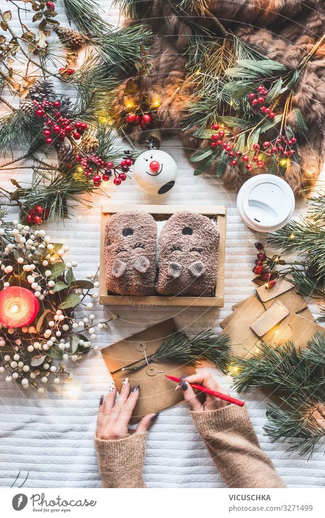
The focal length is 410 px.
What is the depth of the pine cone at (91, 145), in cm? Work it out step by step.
Edge pixels: (90, 135), (90, 153)
Physical size: about 3.5 cm
Size in the image = 153 - 135 = 18 px
Distance = focal length * physical size / size in the image = 410 * 3.5 / 18 = 79.7 cm
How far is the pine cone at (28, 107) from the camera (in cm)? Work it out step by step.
Edge pixels: (27, 98), (27, 113)
Physical size: about 2.9 cm
Size in the image = 113 - 98 = 15 px
Distance = focal length * physical size / size in the image = 410 * 2.9 / 15 = 79.3 cm
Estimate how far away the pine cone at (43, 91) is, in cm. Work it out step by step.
Edge pixels: (27, 94), (55, 94)
Physical size: about 5.4 cm
Size in the image = 55 - 27 = 28 px
Distance = focal length * physical size / size in the image = 410 * 5.4 / 28 = 79.1 cm
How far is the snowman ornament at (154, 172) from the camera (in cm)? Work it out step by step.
Edge pixels: (154, 149), (154, 194)
Physical size: about 8.6 cm
Size in the image = 194 - 149 = 45 px
Distance = focal length * physical size / size in the image = 410 * 8.6 / 45 = 78.4 cm
